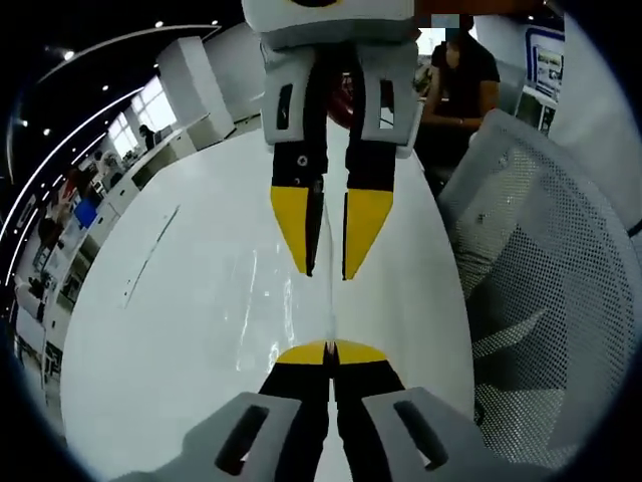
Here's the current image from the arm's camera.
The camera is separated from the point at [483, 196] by 0.210 m.
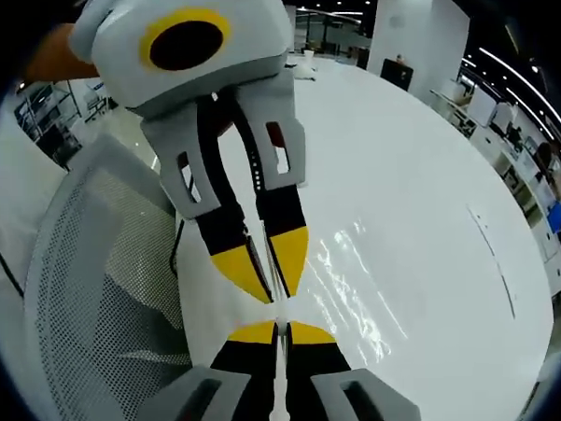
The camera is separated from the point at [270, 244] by 0.106 m.
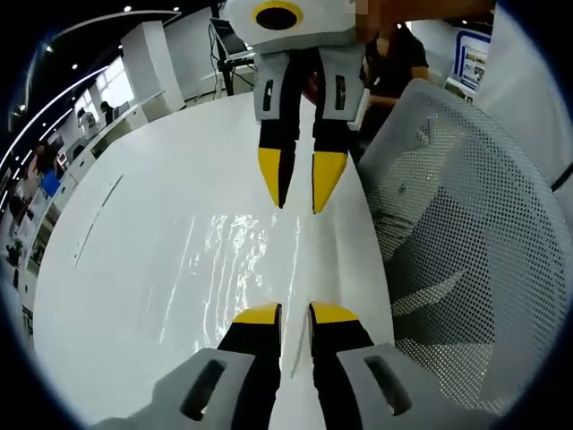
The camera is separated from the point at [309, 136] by 0.340 m.
